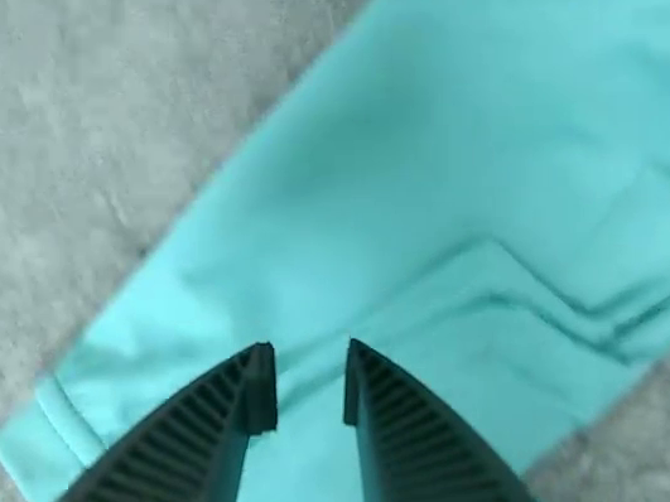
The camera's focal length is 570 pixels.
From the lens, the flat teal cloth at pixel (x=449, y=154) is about 7.7 in away.
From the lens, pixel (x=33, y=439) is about 8.0 in away.
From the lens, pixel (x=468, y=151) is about 7.7 in away.
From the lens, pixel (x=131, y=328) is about 7.9 in away.
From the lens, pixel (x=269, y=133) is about 7.8 in away.
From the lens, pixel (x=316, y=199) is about 7.8 in away.
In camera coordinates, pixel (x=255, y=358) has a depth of 4.8 in.
